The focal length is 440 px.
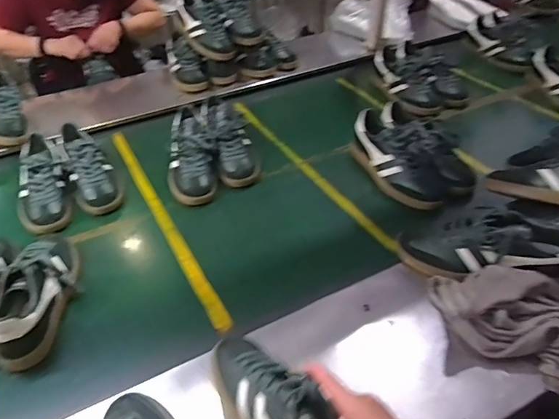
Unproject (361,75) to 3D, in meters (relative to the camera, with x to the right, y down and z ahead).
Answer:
(0.243, -0.403, 1.323)

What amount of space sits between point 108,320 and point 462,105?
1.026m

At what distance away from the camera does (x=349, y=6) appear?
1558 millimetres

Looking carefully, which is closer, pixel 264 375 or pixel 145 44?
pixel 264 375

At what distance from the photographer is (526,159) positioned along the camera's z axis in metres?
0.843

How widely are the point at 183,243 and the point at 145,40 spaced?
79.25 inches

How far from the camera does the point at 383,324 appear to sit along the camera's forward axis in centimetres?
65.7

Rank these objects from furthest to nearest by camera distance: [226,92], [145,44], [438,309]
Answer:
[145,44], [226,92], [438,309]

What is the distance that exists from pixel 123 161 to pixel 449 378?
2.759ft

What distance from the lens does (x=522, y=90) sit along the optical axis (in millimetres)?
1257

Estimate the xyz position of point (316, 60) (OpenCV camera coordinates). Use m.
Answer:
(0.186, -0.776, 2.275)

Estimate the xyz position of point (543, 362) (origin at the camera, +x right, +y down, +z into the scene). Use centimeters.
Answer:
(35.3, 20.6, 60.7)

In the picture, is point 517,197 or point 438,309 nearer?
point 438,309

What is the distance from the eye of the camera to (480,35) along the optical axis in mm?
1442

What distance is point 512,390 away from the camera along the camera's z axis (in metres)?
0.588

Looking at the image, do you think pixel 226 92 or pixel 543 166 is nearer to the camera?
pixel 543 166

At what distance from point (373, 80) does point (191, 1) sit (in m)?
0.589

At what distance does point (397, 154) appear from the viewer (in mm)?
940

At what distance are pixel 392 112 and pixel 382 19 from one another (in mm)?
549

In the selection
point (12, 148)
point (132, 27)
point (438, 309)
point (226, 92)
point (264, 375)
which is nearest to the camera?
point (264, 375)

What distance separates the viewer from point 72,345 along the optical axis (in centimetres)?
70.5

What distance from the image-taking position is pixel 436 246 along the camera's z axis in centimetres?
72.4

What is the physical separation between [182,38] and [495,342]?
116.0cm
